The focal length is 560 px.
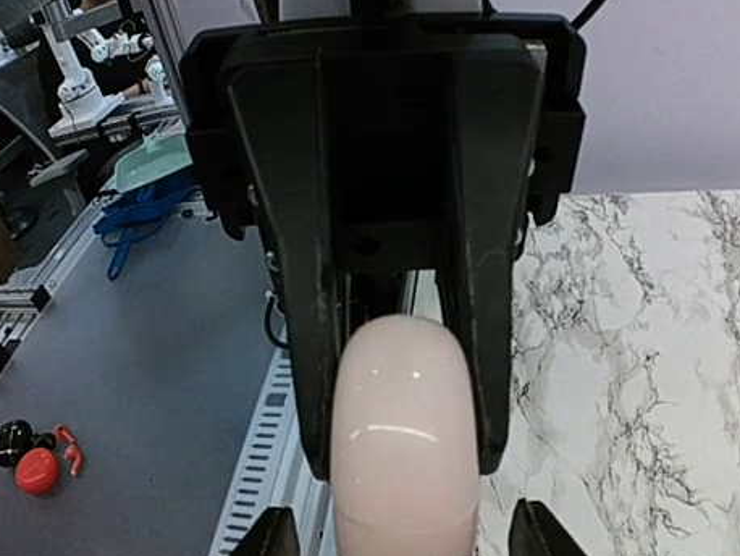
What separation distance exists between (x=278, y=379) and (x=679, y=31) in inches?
22.81

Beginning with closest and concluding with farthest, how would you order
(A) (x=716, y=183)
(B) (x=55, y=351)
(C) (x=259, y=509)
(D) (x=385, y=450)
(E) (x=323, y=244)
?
(D) (x=385, y=450) → (E) (x=323, y=244) → (C) (x=259, y=509) → (B) (x=55, y=351) → (A) (x=716, y=183)

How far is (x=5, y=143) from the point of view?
2.845 m

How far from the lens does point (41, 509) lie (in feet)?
1.418

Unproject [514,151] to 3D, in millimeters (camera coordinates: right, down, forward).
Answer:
(28, -24, 102)

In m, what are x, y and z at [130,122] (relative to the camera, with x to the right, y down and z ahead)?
(-0.532, -0.336, 1.117)

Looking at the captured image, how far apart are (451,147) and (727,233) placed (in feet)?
1.847

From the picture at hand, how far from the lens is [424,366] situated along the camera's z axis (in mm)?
82

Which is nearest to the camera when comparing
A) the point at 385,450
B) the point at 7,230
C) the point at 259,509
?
the point at 385,450

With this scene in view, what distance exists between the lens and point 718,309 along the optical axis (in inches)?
17.85

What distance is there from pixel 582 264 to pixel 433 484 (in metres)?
0.515

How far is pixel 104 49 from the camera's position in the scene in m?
1.062

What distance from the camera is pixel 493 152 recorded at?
102 mm

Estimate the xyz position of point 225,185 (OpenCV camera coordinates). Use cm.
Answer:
(-4.0, -2.5, 15.0)

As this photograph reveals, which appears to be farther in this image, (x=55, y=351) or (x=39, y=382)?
(x=55, y=351)

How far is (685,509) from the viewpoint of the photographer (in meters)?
0.330

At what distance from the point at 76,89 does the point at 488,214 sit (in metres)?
1.301

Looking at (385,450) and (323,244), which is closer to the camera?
(385,450)

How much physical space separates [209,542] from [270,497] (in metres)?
0.062

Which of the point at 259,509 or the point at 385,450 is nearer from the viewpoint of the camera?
the point at 385,450

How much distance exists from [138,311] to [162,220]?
7.47 inches

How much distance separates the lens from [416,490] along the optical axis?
0.069 m

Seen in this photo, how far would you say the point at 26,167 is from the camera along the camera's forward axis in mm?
3101
